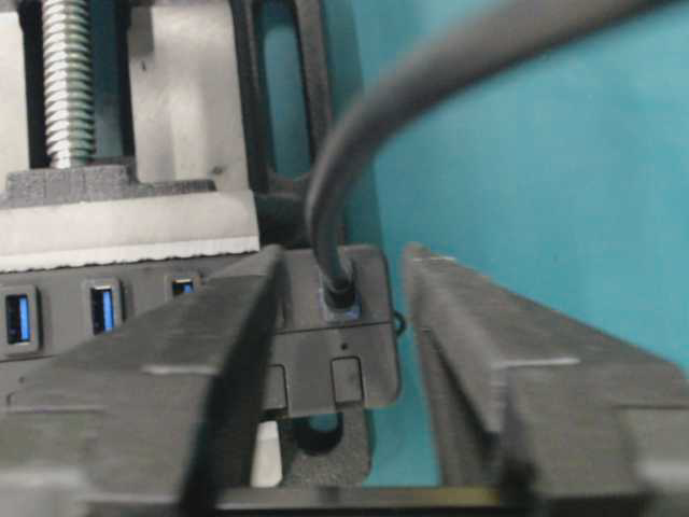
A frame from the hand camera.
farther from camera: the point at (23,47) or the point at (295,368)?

the point at (23,47)

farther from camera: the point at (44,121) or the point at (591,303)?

the point at (591,303)

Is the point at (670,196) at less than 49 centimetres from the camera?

yes

